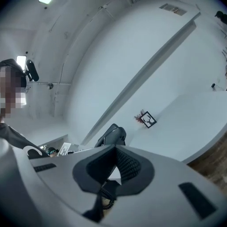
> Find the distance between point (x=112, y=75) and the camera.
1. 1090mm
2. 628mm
1. 1090mm
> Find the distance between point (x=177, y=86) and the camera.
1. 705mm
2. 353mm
1. 705mm
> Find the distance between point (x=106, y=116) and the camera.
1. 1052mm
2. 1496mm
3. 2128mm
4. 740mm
2. 1496mm
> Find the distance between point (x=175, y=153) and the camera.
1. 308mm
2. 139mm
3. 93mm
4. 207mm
4. 207mm
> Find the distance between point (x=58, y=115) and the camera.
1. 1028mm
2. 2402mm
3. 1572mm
2. 2402mm
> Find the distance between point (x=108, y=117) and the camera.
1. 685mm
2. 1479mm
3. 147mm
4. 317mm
2. 1479mm
